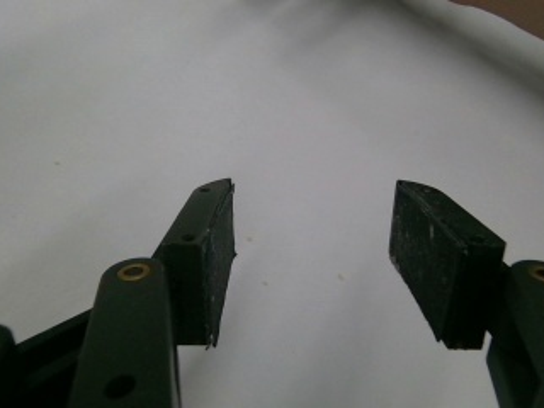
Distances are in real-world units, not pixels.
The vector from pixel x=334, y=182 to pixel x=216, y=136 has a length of 2.6 inches.
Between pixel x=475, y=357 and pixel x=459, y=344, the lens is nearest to pixel x=459, y=344.
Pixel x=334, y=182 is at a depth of 7.8 inches.
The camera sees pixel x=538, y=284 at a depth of 2.5 inches.
